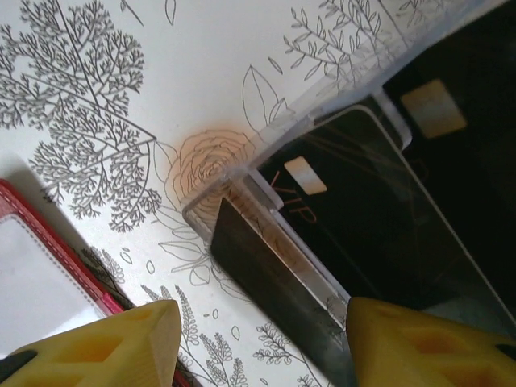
Operator: Which way is the red wallet seen at (x=40, y=274) from the gripper, left or right?
Robot: left
